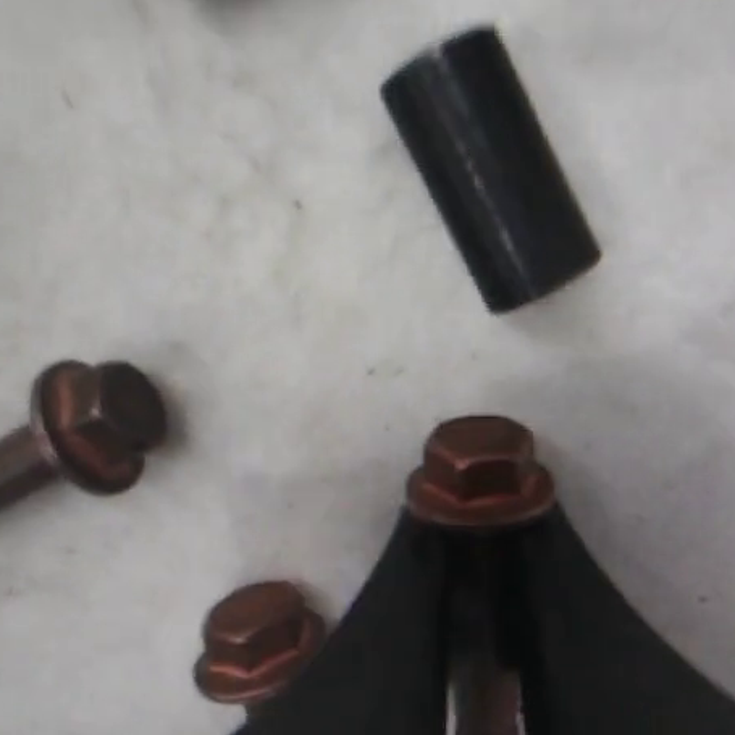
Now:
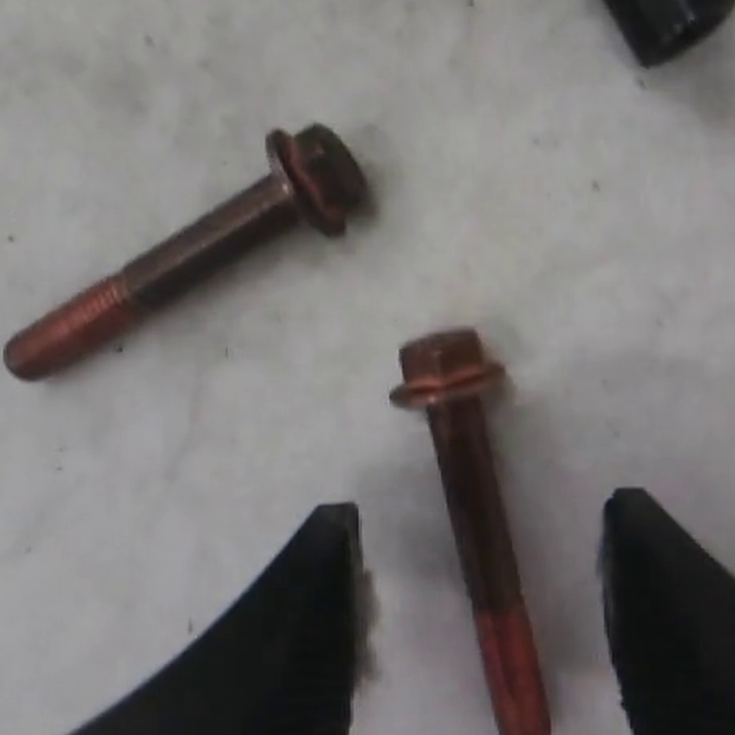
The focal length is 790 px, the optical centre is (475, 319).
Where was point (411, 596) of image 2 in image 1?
out of view
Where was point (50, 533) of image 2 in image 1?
out of view
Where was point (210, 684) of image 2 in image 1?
on the gripper
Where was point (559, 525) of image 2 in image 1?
out of view
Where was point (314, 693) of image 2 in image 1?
on the gripper
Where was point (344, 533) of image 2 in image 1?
on the gripper
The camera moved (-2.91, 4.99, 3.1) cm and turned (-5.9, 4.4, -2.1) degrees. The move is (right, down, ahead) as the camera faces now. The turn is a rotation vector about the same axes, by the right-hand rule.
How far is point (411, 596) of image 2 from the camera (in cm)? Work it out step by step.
Same point in image 1: out of view, so can't triangulate
Depth ≈ 14.6 cm
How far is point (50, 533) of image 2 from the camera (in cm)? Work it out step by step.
Same point in image 1: out of view, so can't triangulate
Depth ≈ 15.2 cm
